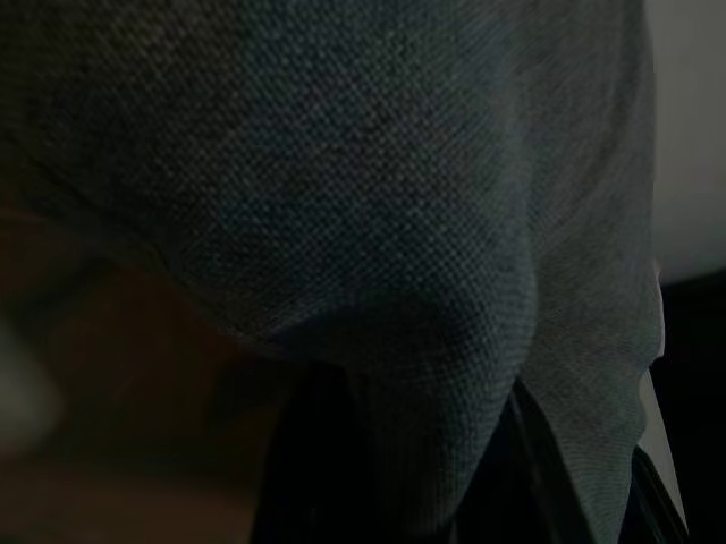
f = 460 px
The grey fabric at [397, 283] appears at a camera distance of 0.054 m.
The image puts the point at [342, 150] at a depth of 0.052 m.
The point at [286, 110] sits 0.051 m from the camera.
